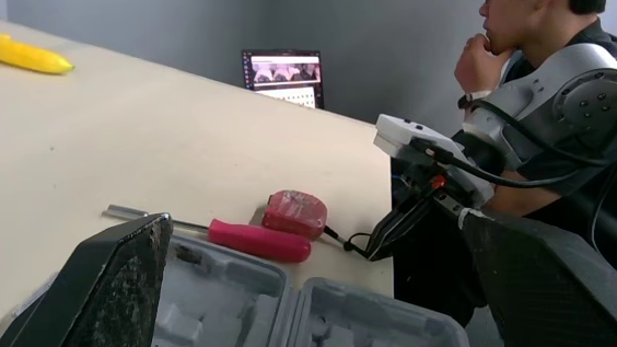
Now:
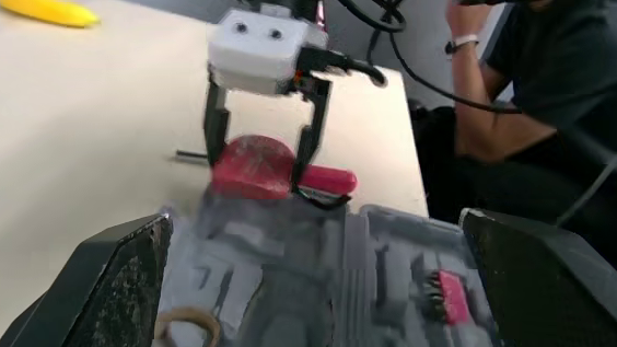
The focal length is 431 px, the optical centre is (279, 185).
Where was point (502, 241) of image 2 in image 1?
on the gripper
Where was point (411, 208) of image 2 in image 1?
[374, 282]
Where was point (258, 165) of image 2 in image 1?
moved
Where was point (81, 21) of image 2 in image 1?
[54, 68]
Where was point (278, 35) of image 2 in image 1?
moved
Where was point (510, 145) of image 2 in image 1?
[507, 210]
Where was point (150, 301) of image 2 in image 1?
on the gripper
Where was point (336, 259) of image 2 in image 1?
out of view
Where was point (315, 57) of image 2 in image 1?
moved
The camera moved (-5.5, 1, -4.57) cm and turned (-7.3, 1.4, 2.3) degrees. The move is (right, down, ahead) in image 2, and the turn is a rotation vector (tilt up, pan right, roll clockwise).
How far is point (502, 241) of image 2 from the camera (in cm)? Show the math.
Match in image 1: it moves with the camera, so can't triangulate
Depth ≈ 8.6 cm
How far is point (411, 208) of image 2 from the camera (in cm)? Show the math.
Match in image 1: (374, 282)
Lens distortion: small
Without the rotation = (374, 282) rotated by (7.3, -1.4, -2.3) degrees = (364, 222)
Parallax in x = 364 - 411 = -47 px
Pixels from centre = 364 - 279 = 85 px
Depth = (focal length × move right - pixels from centre × move ahead) / parallax = (431 × (-5.5) - 85 × (-4.57)) / (-47) = (-2370.5 - (-388.45)) / (-47) = -1982.05 / (-47) = 42.2 cm
